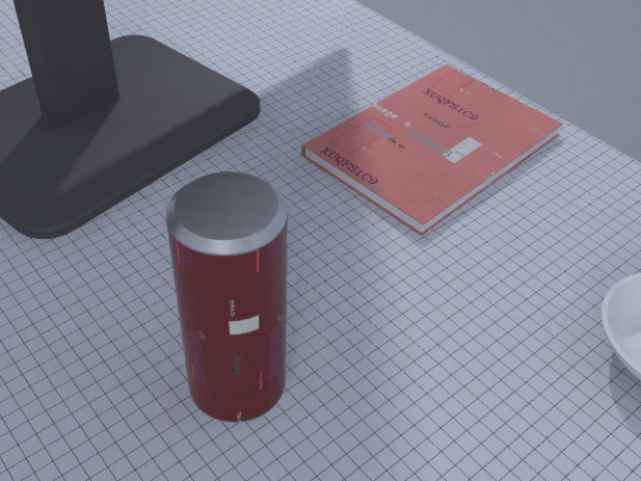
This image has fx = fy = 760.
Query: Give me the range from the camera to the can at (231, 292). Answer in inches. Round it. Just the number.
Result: 13
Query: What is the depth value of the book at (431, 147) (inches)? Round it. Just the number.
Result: 22
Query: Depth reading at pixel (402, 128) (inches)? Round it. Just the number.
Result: 23
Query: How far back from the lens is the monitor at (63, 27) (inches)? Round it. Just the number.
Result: 21
